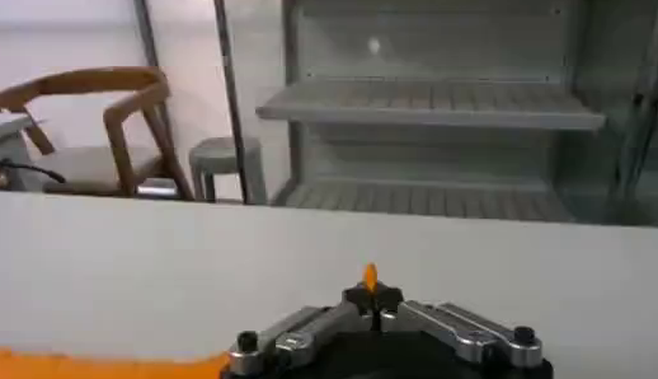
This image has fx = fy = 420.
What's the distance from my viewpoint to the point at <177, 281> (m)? 0.364
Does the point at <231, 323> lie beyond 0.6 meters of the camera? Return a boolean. false
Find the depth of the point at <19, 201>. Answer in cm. 53.7
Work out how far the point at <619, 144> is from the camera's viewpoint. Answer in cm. 93.7
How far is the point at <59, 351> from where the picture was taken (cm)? 29.8
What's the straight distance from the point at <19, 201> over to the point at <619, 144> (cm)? 113.7
